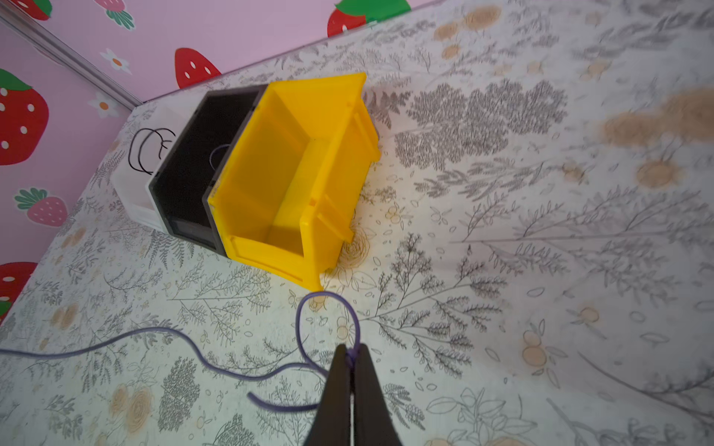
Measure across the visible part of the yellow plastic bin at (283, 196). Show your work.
Actual span ≈ 18.5 cm
Edge pixels: (260, 267), (337, 76)
Span in pixels = √((337 - 260)² + (267 - 76)²) = 206 px
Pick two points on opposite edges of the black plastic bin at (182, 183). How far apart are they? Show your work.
Actual span ≈ 18.1 cm
Edge pixels: (182, 238), (219, 90)
Span in pixels = √((219 - 182)² + (238 - 90)²) = 153 px
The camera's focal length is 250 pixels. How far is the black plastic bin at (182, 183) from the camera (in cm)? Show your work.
Distance = focal length · actual span / span in pixels = 250 · 18.1 / 153 = 29.6 cm
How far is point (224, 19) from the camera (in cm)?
47.0
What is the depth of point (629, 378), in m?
0.143
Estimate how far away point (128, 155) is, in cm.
34.9
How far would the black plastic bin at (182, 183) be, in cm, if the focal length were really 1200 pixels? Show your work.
Distance = focal length · actual span / span in pixels = 1200 · 18.1 / 153 = 142.0 cm
